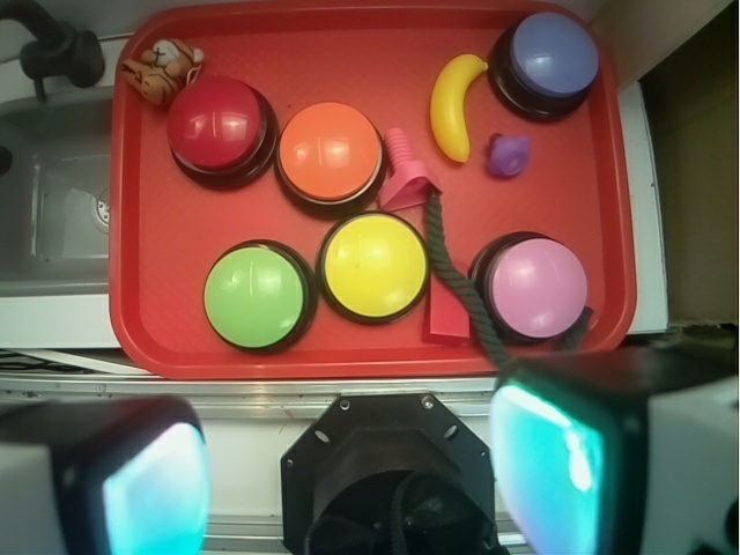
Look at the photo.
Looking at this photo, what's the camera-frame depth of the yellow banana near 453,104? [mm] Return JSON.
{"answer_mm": 285}
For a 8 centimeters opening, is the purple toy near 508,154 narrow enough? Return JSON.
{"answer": true}
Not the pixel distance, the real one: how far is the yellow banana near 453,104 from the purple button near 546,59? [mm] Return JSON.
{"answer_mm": 78}
